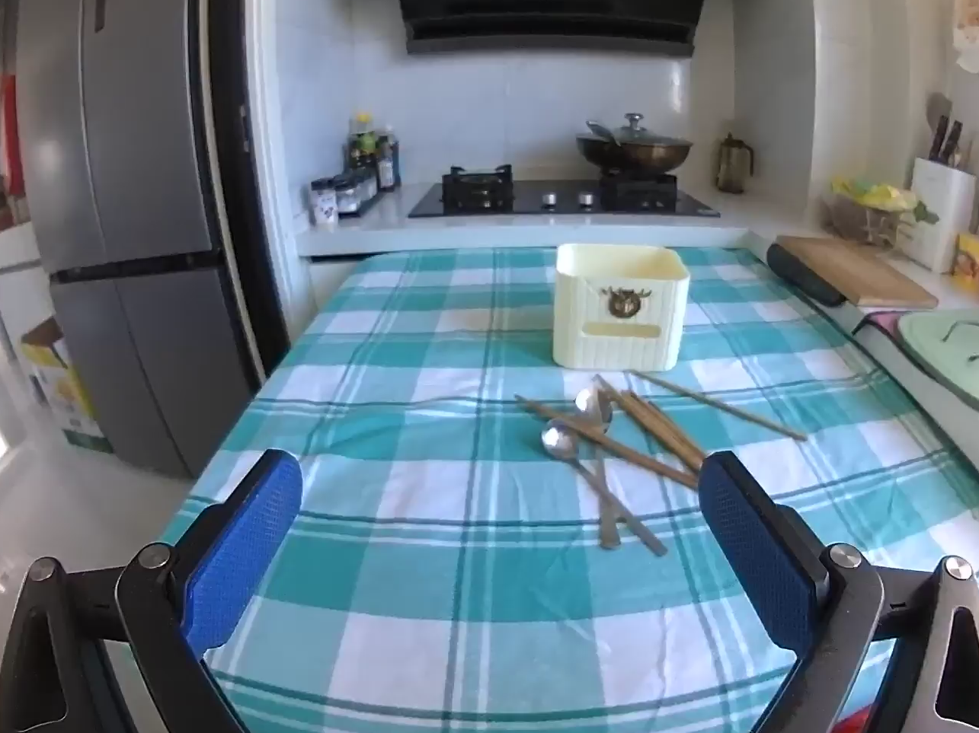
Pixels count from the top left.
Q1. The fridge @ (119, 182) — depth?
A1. approx. 86.2 centimeters

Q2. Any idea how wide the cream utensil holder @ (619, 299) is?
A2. approx. 15.6 centimeters

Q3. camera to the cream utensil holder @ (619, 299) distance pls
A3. approx. 53.2 centimeters

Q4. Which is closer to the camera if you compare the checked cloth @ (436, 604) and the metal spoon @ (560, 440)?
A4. the checked cloth

